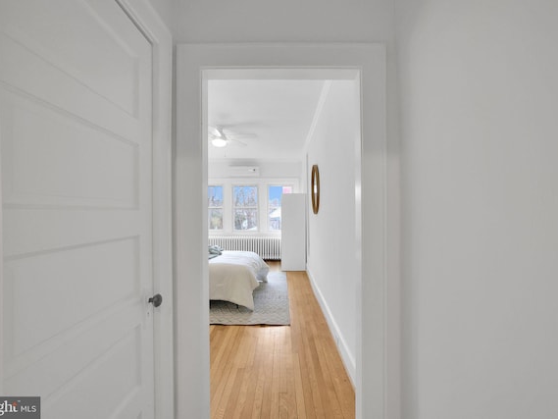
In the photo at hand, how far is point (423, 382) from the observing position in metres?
1.09

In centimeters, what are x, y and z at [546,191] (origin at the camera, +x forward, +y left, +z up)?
(58, -57, 4)

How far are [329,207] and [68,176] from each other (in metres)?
2.56

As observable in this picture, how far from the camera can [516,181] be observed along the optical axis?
658 millimetres

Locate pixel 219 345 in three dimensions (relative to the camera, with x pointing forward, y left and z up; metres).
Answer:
(2.57, 0.54, -1.23)

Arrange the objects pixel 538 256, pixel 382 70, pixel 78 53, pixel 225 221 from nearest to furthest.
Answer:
pixel 538 256 → pixel 78 53 → pixel 382 70 → pixel 225 221

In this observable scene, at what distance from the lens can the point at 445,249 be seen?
0.93 meters

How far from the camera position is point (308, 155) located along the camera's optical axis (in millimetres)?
5135

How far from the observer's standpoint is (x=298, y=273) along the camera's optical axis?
5499 mm

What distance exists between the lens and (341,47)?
1310mm

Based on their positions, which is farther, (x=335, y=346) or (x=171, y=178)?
(x=335, y=346)

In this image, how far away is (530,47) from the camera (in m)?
0.61

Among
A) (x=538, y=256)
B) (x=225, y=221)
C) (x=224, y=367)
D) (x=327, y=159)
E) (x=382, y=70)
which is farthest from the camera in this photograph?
(x=225, y=221)

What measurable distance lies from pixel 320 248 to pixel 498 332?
10.2ft

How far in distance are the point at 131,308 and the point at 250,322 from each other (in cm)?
222

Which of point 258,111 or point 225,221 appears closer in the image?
point 258,111

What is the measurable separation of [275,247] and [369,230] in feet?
18.0

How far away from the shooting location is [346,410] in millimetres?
1732

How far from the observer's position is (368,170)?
51.2 inches

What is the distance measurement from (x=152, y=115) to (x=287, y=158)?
18.0 ft

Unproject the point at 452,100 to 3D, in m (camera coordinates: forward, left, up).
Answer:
(0.88, -0.55, 0.34)

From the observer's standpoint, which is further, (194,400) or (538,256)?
(194,400)

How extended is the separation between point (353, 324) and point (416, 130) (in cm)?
141
